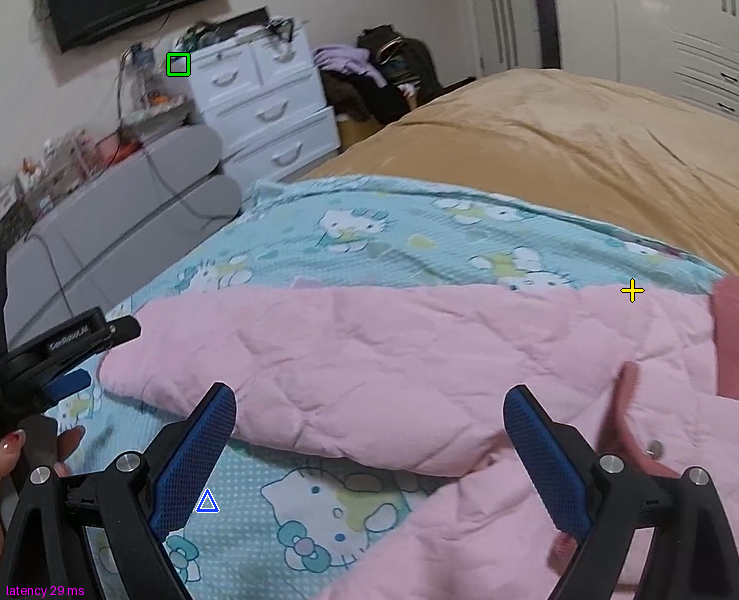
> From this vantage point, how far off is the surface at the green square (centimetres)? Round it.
87
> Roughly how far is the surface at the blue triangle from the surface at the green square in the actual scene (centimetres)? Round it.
125
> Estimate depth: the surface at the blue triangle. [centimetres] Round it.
24
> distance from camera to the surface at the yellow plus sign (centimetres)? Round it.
27
